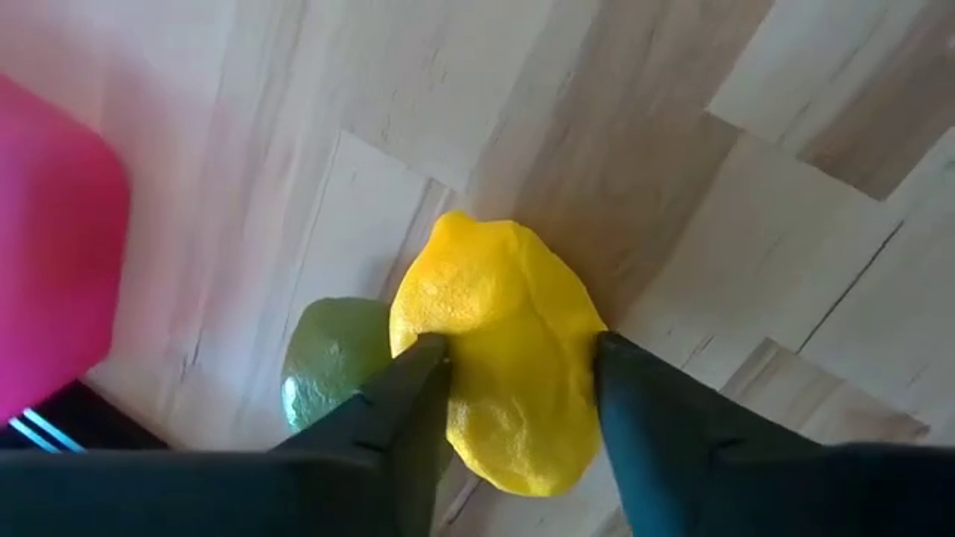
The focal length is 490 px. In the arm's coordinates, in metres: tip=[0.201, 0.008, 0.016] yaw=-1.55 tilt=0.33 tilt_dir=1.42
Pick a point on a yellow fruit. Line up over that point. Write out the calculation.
Yellow fruit: pixel (502, 351)
Going straight down, the gripper lands at: (525, 356)
Offset right in the image ≈ -0.001 m
Offset up in the image ≈ 0.008 m
Image right, in the arm's axes = (cos(yaw), sin(yaw)) = (cos(-1.55), sin(-1.55)) = (0.021, -1.000)
Image up, in the arm's axes = (-sin(yaw), cos(yaw)) = (1.000, 0.021)
Move = offset right * image right + offset up * image up = -0.001 * (0.021, -1.000) + 0.008 * (1.000, 0.021) = (0.008, 0.001) m
Goal = tip + move = (0.201, 0.008) + (0.008, 0.001) = (0.209, 0.009) m
Length of the move = sqrt(0.008^2 + 0.001^2) = 0.008 m
Lined up to begin with (within 0.02 m)? 0.008 < 0.02, so yes
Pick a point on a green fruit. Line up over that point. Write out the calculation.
Green fruit: pixel (330, 358)
Going straight down, the gripper lands at: (525, 356)
Offset right in the image ≈ -0.042 m
Offset up in the image ≈ 0.000 m
Image right, in the arm's axes = (cos(yaw), sin(yaw)) = (cos(-1.55), sin(-1.55)) = (0.021, -1.000)
Image up, in the arm's axes = (-sin(yaw), cos(yaw)) = (1.000, 0.021)
Move = offset right * image right + offset up * image up = -0.042 * (0.021, -1.000) + 0.000 * (1.000, 0.021) = (-0.001, 0.042) m
Goal = tip + move = (0.201, 0.008) + (-0.001, 0.042) = (0.200, 0.050) m
Length of the move = sqrt((-0.001)^2 + 0.042^2) = 0.042 m
Lined up to begin with (within 0.02 m)? 0.042 >= 0.02, so no
